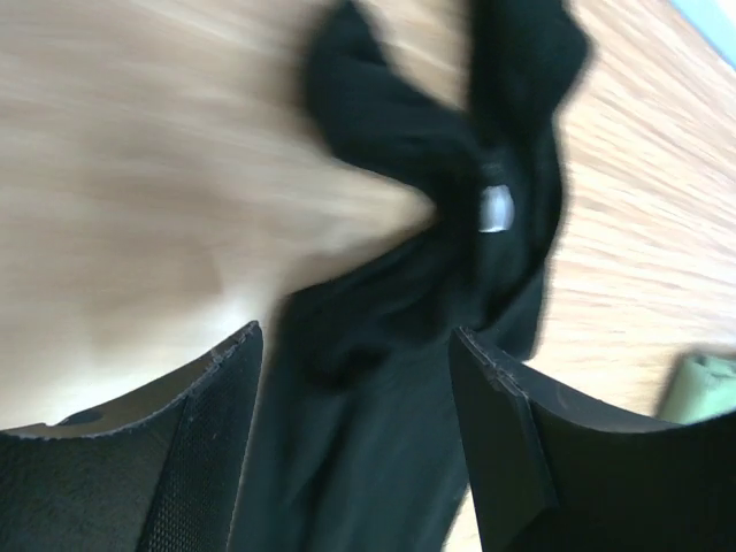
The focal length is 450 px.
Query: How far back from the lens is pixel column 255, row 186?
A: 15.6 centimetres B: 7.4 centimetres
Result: A
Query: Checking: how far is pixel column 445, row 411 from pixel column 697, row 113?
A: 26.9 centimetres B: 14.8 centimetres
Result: A
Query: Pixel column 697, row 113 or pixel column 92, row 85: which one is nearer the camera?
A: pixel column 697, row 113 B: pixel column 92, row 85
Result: B
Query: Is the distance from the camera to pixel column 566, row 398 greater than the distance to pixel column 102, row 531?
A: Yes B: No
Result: A
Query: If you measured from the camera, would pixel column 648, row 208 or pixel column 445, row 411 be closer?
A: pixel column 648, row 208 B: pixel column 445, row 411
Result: B
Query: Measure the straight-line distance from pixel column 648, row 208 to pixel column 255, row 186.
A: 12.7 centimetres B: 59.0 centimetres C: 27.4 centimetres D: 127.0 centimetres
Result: C
